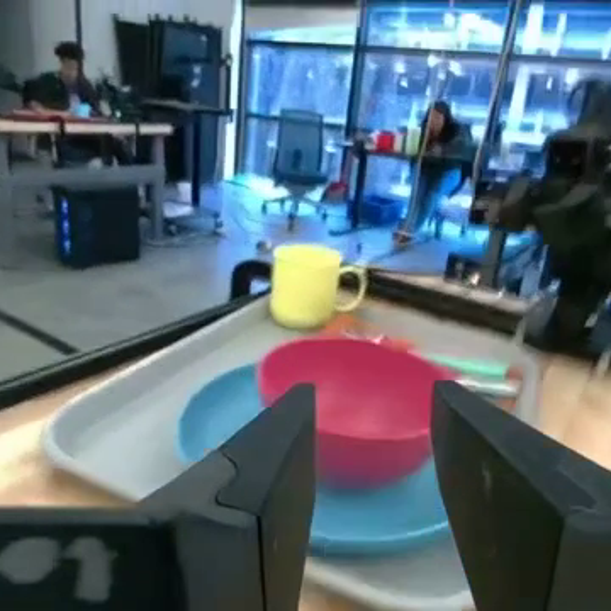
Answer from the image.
### Where in the image can you see the tray? Write "not visible" for anything that's not in the picture.
(106,431)

